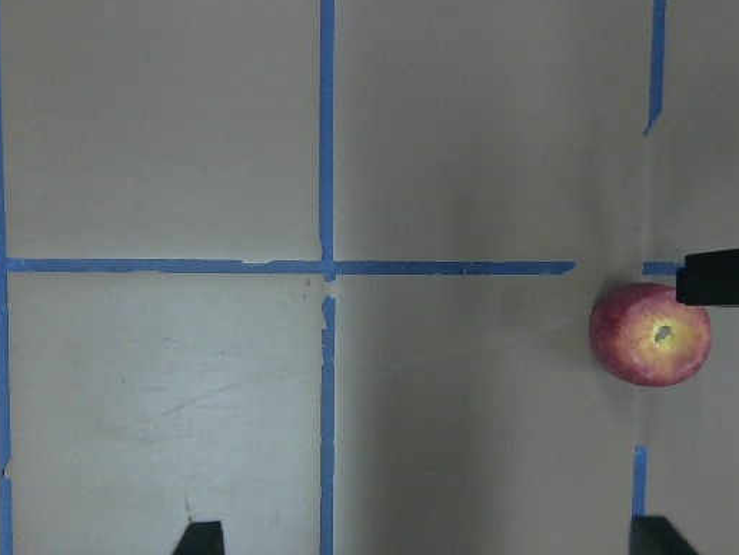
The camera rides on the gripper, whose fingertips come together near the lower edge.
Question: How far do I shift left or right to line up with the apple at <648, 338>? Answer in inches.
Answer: right: 6.6

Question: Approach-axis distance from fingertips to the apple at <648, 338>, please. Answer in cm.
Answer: 28.0

